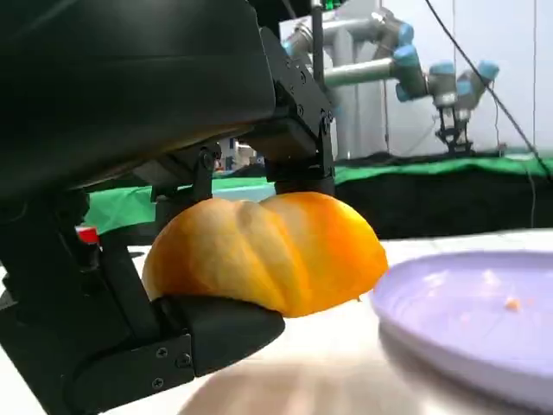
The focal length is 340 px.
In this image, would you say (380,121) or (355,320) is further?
(380,121)

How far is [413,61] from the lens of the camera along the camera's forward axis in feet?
3.578

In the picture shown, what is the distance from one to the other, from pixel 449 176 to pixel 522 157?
0.218 meters

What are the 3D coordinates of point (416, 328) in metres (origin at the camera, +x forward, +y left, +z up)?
(0.208, -0.083, -0.074)

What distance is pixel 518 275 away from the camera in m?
0.264

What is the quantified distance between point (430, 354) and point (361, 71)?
1.318m

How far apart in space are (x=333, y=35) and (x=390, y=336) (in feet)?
5.038

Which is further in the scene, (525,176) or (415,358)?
(525,176)

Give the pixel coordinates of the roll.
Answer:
[269, 251]

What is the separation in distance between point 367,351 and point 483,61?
4.420 feet

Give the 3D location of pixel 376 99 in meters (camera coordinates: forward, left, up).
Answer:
(1.793, -0.502, 0.577)

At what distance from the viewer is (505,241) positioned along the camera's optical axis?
426 mm

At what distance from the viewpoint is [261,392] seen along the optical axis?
0.166m

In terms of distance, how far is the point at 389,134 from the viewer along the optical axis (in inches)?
71.93

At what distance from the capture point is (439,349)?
0.146 meters

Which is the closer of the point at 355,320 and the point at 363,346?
the point at 363,346

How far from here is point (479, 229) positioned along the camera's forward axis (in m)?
0.718

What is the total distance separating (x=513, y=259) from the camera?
273 millimetres
